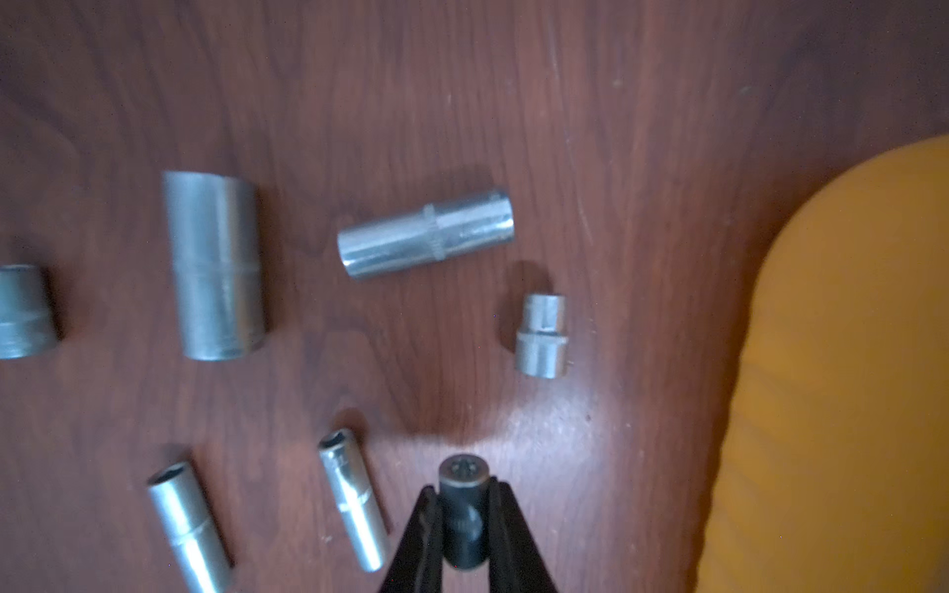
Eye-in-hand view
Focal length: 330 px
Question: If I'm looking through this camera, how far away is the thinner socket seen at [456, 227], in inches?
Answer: Somewhere near 3.5 inches.

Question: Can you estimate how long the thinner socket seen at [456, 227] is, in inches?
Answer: Roughly 1.9 inches.

